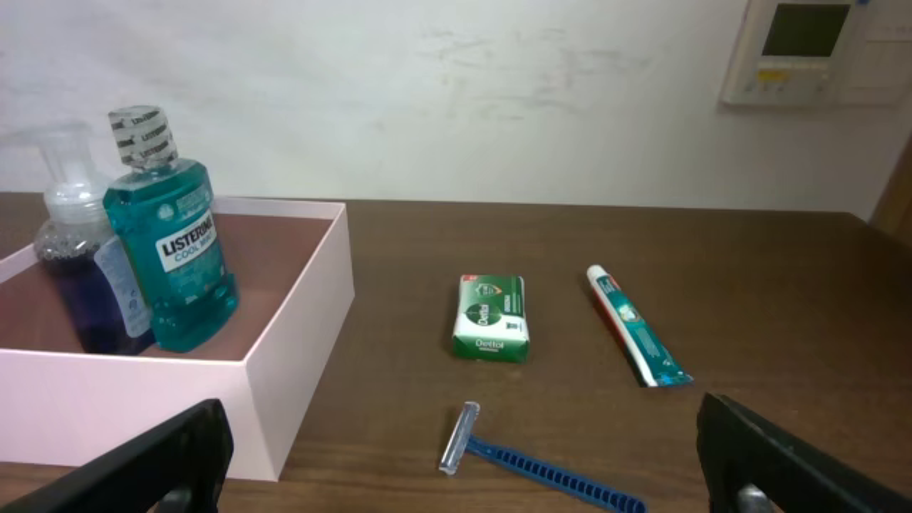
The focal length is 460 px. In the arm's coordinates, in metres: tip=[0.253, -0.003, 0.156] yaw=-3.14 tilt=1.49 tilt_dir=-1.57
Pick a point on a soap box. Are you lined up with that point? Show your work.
Soap box: pixel (489, 329)
Spot straight below the gripper: below the image
Error right in the image ≈ 0.030 m
Error up in the image ≈ 0.210 m
Image right, in the arm's axes = (cos(yaw), sin(yaw)) = (cos(-3.14), sin(-3.14)) = (-1.000, -0.002)
Image up, in the arm's axes = (-sin(yaw), cos(yaw)) = (0.002, -1.000)
Move = error right × image right + error up × image up = 0.030 × (-1.000, -0.002) + 0.210 × (0.002, -1.000) = (-0.030, -0.210) m
Target = tip + move = (0.253, -0.003) + (-0.030, -0.210) = (0.223, -0.213) m
Length of the move = √((-0.030)² + (-0.210)²) = 0.212 m
Lined up (within 0.02 m)? 0.212 ≥ 0.02, so no
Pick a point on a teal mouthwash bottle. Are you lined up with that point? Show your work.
Teal mouthwash bottle: pixel (157, 198)
Spot straight below the gripper: below the image
Error right in the image ≈ -0.194 m
Error up in the image ≈ 0.213 m
Image right, in the arm's axes = (cos(yaw), sin(yaw)) = (cos(-3.14), sin(-3.14)) = (-1.000, -0.002)
Image up, in the arm's axes = (-sin(yaw), cos(yaw)) = (0.002, -1.000)
Move = error right × image right + error up × image up = -0.194 × (-1.000, -0.002) + 0.213 × (0.002, -1.000) = (0.194, -0.213) m
Target = tip + move = (0.253, -0.003) + (0.194, -0.213) = (0.447, -0.216) m
Length of the move = √(0.194² + (-0.213)²) = 0.288 m
Lined up (within 0.02 m)? 0.288 ≥ 0.02, so no
